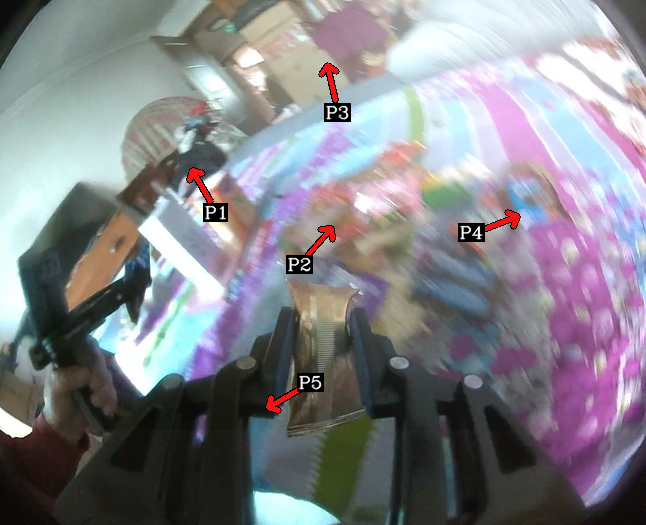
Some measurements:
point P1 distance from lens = 1.734 m
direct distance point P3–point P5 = 1.730 m
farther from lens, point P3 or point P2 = point P3
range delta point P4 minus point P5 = 0.123 m
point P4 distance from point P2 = 0.207 m
